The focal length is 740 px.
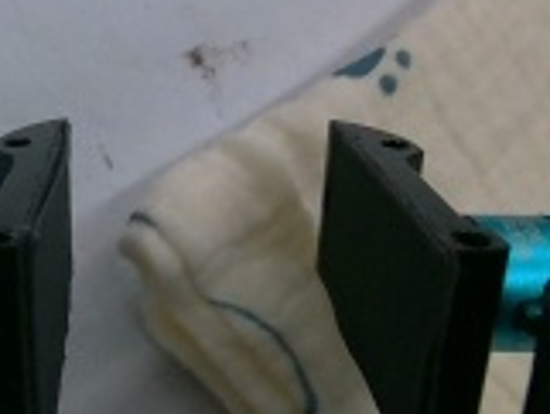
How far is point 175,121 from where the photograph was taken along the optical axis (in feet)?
0.417

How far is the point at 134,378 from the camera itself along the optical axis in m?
0.109

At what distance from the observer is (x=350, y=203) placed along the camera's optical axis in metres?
0.097

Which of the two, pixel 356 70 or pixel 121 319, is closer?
pixel 121 319

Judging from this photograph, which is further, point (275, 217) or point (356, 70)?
point (356, 70)

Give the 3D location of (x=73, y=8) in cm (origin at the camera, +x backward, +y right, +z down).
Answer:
(-12.8, -3.6, -3.6)

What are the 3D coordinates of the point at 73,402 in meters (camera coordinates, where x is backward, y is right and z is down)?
(-0.104, -0.029, 0.028)

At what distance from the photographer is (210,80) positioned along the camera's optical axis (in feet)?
0.437

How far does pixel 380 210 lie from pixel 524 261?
0.015 meters

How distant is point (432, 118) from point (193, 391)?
6.3cm

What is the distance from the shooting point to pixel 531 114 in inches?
5.98

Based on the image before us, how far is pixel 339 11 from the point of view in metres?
0.151

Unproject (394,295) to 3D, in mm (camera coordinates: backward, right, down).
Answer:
(-85, 12, 9)

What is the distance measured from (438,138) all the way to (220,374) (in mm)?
56

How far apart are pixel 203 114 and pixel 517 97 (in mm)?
62

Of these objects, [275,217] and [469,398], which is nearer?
[469,398]

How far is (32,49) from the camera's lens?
122 millimetres

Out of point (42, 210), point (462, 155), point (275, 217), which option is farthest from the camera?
point (462, 155)

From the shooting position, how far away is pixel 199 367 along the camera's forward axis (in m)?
0.112

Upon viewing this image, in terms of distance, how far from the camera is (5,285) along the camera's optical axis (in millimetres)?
68

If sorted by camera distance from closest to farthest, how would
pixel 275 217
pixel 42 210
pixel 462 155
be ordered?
1. pixel 42 210
2. pixel 275 217
3. pixel 462 155

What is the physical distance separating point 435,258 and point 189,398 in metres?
0.049

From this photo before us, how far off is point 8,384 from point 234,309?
33 mm
